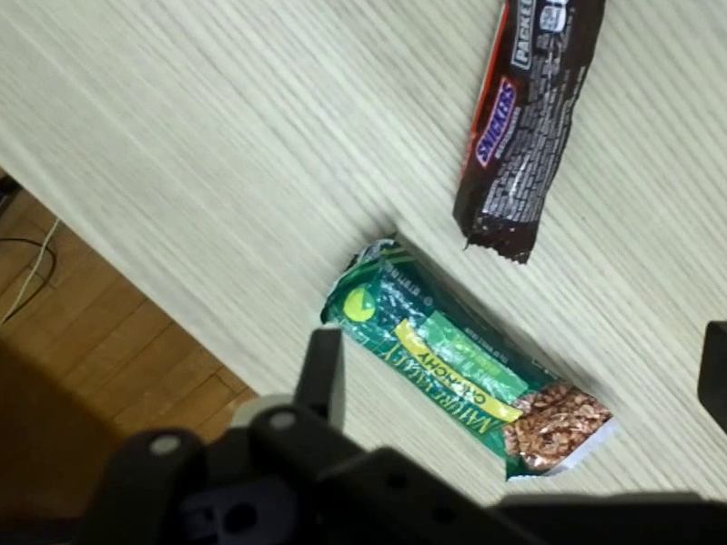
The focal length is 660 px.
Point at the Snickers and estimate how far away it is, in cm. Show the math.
Position in the image: (533, 110)
Edge pixels: (482, 87), (573, 111)
Size in pixels = sqrt((573 - 482)**2 + (111 - 87)**2) = 94 px
Physical size ~ 3.5 cm
Distance = focal length * physical size / size in pixels = 660 * 3.5 / 94 = 24.6 cm
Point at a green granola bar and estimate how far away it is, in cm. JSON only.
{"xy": [457, 368], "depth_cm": 27.7}
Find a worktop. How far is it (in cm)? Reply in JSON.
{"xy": [173, 166], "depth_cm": 27.6}
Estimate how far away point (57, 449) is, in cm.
128.6
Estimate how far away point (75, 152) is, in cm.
27.6
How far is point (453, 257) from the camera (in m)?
0.283
